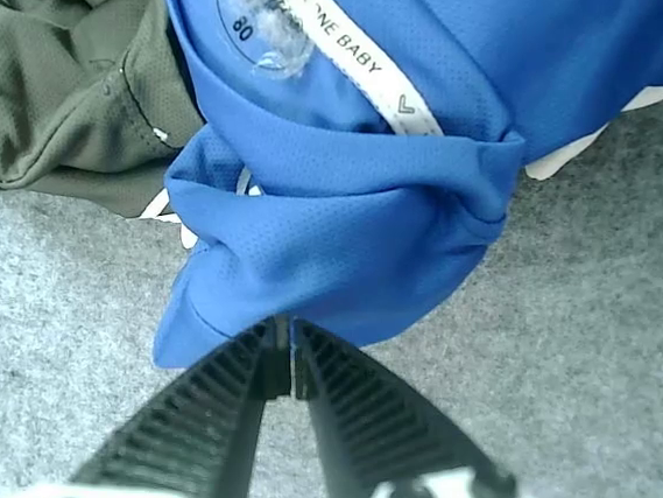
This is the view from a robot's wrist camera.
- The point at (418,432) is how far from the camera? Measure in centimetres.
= 9.0
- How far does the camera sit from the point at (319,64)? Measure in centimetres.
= 12.4
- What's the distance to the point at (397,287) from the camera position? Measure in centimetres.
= 13.0
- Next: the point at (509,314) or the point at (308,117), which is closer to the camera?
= point at (308,117)
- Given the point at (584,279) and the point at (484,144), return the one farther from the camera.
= point at (584,279)
